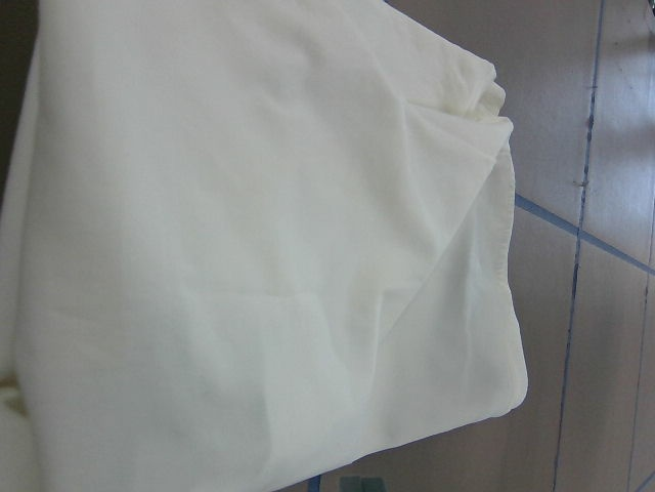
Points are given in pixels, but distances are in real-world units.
<question>Can you measure point [492, 40] to point [564, 87]?</question>
<answer>Best guess: 165 mm.</answer>
<question>Please report the distance between the lens and point [564, 87].</question>
<answer>Its depth is about 491 mm.</answer>
<question>Which is nearer in depth, point [538, 476] or point [446, 330]?</question>
<answer>Point [446, 330], it seems.</answer>
<question>From where the camera is, is point [610, 168] the more distant one compared to point [56, 460]?</question>
<answer>Yep.</answer>
<question>Which has the larger distance to the camera, point [9, 395] or point [492, 40]?</question>
<answer>Point [492, 40], by depth.</answer>
